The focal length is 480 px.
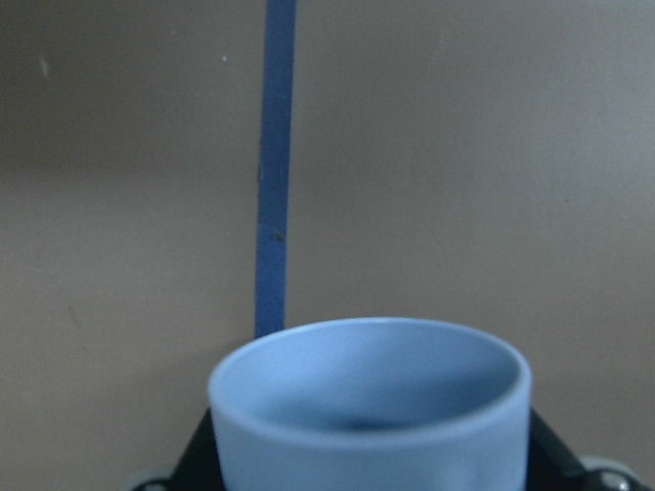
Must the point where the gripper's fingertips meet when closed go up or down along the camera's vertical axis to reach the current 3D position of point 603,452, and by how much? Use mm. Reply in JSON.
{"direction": "down", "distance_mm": 21}

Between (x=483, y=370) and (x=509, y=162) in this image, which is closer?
(x=483, y=370)

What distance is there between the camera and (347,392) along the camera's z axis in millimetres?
144

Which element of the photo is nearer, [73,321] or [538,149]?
[73,321]

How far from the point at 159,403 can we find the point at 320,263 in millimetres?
72

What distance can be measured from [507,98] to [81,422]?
18.6 cm

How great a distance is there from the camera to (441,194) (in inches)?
6.78

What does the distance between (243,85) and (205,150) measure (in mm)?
26

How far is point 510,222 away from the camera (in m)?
0.176

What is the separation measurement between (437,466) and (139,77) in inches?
5.80

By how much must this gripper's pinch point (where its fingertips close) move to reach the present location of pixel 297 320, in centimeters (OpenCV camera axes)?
(-2.3, -3.2, 0.4)

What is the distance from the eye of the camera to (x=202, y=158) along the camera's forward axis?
0.527 ft

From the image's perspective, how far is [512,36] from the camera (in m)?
0.176

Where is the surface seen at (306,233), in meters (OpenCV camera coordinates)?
(-0.008, -0.005, 0.165)

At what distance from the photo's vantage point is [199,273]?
0.526ft

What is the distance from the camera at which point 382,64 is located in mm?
169

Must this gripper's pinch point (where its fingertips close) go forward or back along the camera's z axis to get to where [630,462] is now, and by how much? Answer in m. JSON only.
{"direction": "forward", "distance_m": 0.022}

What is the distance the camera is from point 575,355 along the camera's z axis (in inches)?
7.06

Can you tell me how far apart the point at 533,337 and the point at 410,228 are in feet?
0.204

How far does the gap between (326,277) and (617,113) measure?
129 mm

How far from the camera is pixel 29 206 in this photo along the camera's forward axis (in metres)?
0.153

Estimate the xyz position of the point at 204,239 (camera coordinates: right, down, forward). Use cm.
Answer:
(-4.2, -0.3, 16.1)

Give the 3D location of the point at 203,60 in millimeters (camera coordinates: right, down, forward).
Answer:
(-42, -63, 160)

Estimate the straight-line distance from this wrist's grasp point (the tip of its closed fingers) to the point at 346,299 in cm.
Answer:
4.1
